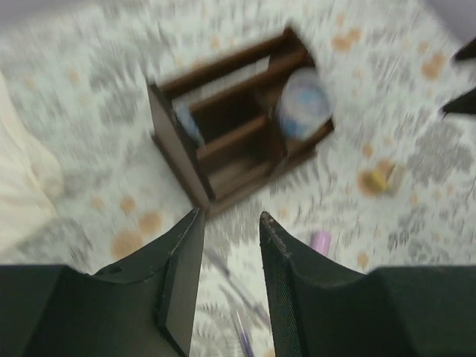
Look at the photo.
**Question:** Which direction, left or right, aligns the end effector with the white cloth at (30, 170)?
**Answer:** Left

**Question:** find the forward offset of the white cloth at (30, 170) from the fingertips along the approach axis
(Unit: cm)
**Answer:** 14.7 centimetres

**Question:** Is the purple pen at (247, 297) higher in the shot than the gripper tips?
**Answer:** No

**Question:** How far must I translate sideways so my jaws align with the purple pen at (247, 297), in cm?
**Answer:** Right 2.0 centimetres

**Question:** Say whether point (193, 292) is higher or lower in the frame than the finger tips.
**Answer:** Lower

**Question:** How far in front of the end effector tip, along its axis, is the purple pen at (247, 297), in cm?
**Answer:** 4.3 centimetres

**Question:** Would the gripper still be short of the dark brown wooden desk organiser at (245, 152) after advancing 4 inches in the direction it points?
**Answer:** Yes

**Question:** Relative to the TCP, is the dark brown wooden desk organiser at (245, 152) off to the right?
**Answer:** Yes

